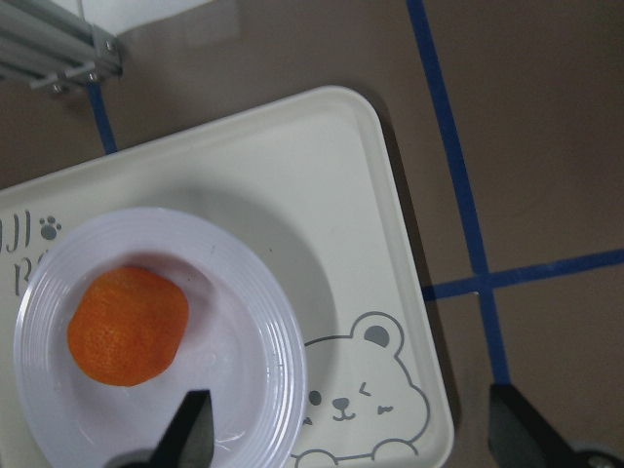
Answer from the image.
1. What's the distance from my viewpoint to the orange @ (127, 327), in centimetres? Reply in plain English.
The orange @ (127, 327) has a depth from the camera of 26.5 cm.
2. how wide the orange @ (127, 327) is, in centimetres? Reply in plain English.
The width across the orange @ (127, 327) works out to 6.6 cm.
